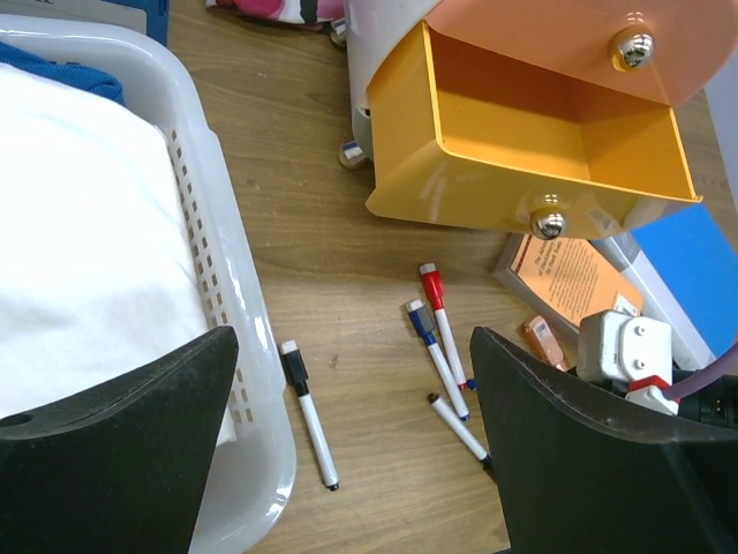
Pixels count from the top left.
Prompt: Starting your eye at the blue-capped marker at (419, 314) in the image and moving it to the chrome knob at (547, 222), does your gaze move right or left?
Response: Right

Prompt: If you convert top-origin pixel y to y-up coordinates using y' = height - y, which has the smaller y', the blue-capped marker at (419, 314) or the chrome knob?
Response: The blue-capped marker

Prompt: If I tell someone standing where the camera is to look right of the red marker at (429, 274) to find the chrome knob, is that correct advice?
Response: Yes

